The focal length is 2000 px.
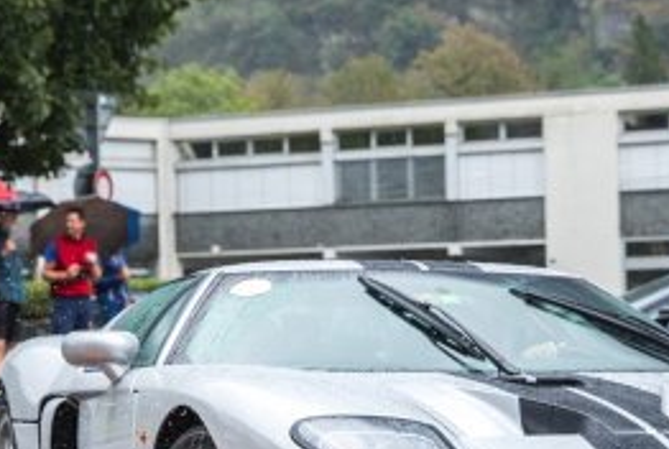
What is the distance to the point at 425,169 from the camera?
5854cm

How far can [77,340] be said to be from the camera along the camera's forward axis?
588 centimetres

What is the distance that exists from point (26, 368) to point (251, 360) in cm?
176

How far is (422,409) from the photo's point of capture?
480 cm

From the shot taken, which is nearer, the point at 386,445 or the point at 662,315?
the point at 386,445

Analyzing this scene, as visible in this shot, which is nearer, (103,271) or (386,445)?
(386,445)

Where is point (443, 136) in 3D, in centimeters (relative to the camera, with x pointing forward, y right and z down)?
(5809, 314, -255)

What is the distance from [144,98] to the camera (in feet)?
107

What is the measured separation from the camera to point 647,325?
6.10 m

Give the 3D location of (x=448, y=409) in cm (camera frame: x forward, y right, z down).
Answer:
(480, 27, 45)

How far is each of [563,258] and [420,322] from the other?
164 feet

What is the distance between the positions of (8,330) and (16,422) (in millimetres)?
11307

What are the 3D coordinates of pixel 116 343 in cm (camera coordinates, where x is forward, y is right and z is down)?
(579, -63, 34)

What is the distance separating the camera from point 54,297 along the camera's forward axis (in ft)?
57.4

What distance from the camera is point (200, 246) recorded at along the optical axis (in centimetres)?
6056

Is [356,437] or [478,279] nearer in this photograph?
[356,437]

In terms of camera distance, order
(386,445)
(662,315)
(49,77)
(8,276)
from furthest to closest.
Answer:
(49,77) > (8,276) > (662,315) > (386,445)

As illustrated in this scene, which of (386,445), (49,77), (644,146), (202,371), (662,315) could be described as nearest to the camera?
(386,445)

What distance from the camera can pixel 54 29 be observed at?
96.7 ft

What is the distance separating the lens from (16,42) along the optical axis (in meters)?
28.2

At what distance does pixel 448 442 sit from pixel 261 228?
55.5 meters

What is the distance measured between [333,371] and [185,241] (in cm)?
5554

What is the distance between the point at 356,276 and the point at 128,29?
2505 cm
